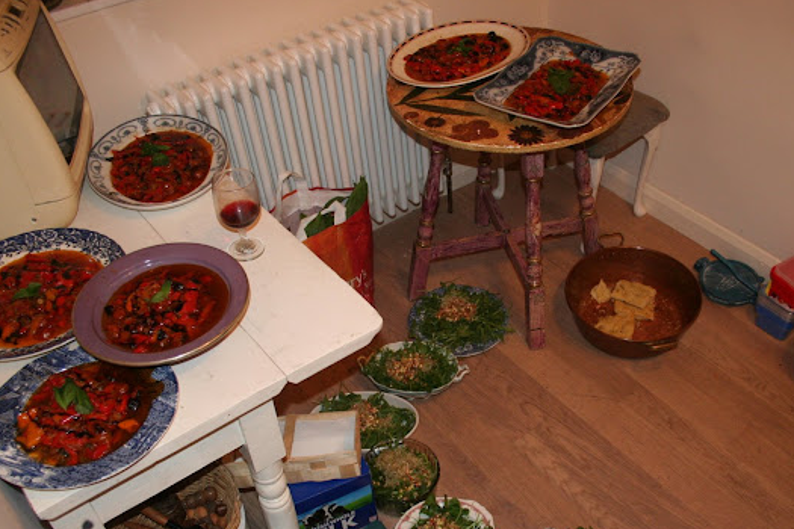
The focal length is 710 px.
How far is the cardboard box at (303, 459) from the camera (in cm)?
192.4
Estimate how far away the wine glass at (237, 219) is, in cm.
164.6
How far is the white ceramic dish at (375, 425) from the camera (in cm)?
245.3
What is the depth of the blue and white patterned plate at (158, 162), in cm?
188.3
